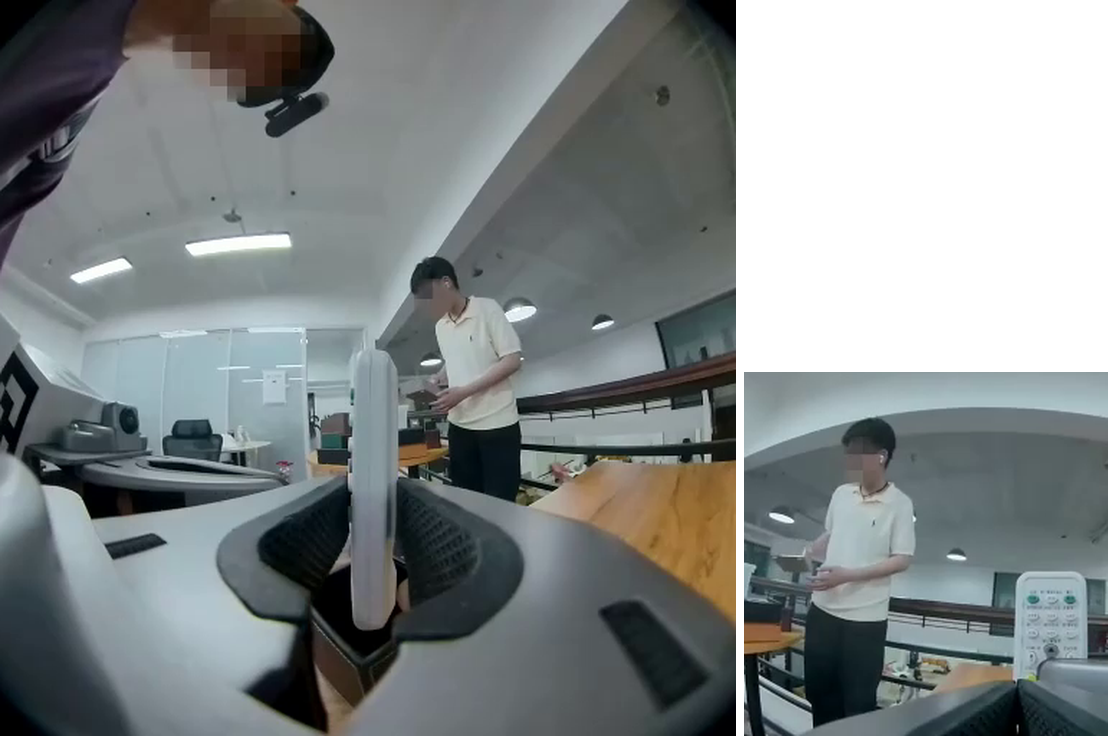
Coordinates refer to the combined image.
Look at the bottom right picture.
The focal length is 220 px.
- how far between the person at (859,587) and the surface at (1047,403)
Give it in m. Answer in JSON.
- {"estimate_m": 1.40}
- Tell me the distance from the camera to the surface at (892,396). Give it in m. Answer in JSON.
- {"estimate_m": 1.57}
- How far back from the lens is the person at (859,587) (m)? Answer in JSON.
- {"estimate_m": 0.94}
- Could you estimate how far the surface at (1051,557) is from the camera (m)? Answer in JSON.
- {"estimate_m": 4.05}
